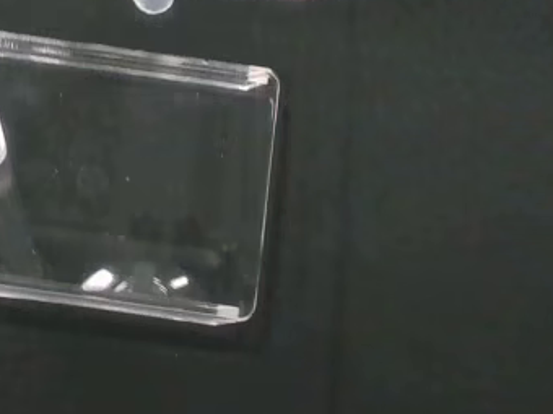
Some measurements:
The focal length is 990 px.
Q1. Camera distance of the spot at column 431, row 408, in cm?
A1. 32.9 cm

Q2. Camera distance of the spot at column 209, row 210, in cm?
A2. 34.2 cm

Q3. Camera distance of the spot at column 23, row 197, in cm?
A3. 33.4 cm

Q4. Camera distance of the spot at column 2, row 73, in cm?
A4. 35.1 cm

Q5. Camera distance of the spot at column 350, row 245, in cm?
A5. 34.6 cm

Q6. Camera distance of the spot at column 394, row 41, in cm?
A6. 38.1 cm

